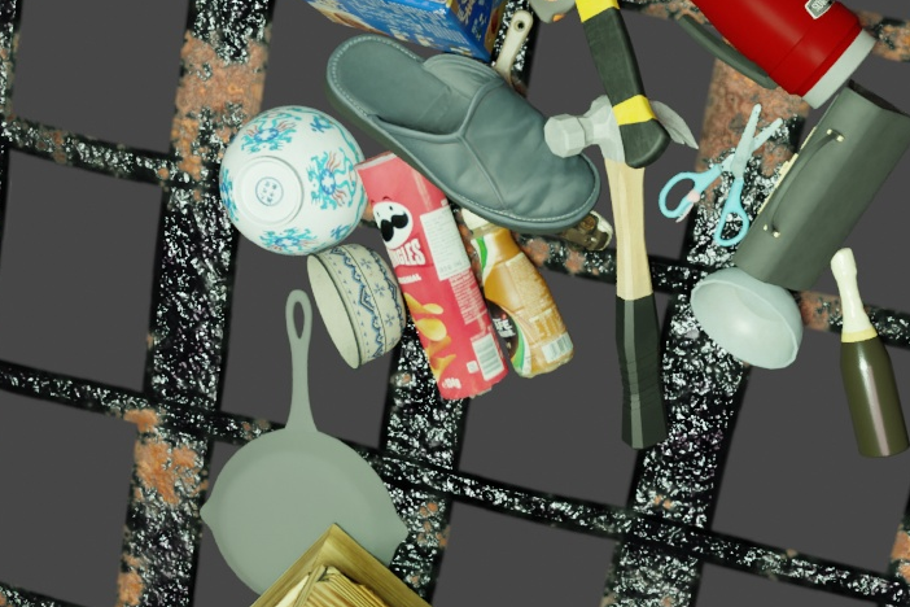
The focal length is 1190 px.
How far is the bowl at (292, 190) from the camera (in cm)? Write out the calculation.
Edges: (292, 105), (292, 255)
Actual size across the view ≈ 13.9 cm
Size in pixels = 255 - 105 = 150 px
Depth = focal length · actual size / size in pixels = 1190 · 13.9 / 150 = 110.3 cm
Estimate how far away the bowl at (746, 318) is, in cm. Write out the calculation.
Edges: (690, 294), (800, 342)
Actual size across the view ≈ 10.6 cm
Size in pixels = √((800 - 690)² + (342 - 294)²) = 120 px
Depth = focal length · actual size / size in pixels = 1190 · 10.6 / 120 = 105.1 cm
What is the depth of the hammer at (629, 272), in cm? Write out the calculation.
Edges: (566, 114), (653, 446)
Actual size across the view ≈ 30.4 cm
Size in pixels = √((653 - 566)² + (446 - 114)²) = 343 px
Depth = focal length · actual size / size in pixels = 1190 · 30.4 / 343 = 105.5 cm
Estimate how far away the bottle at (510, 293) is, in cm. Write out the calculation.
Edges: (467, 210), (535, 377)
Actual size across the view ≈ 16.5 cm
Size in pixels = √((535 - 467)² + (377 - 210)²) = 180 px
Depth = focal length · actual size / size in pixels = 1190 · 16.5 / 180 = 109.1 cm
